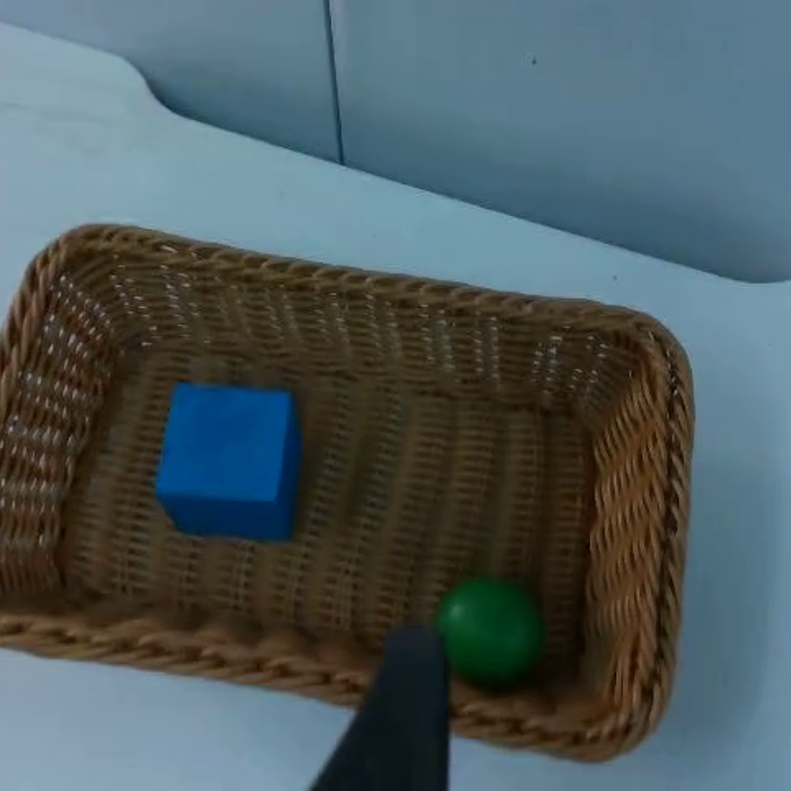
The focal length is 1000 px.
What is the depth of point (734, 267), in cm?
56.1
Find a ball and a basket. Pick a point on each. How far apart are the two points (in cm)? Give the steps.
Ball: pixel (490, 630), depth: about 39.3 cm
Basket: pixel (23, 355), depth: about 43.4 cm
Difference in the image plane: about 22.6 cm
Depth difference = 43.4 - 39.3 = 4.1 cm
Distance = sqrt(difference in the image plane^2 + depth difference^2) = sqrt(22.6^2 + 4.1^2) = 23.0 cm
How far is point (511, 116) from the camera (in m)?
0.52
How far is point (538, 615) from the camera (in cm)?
40.6
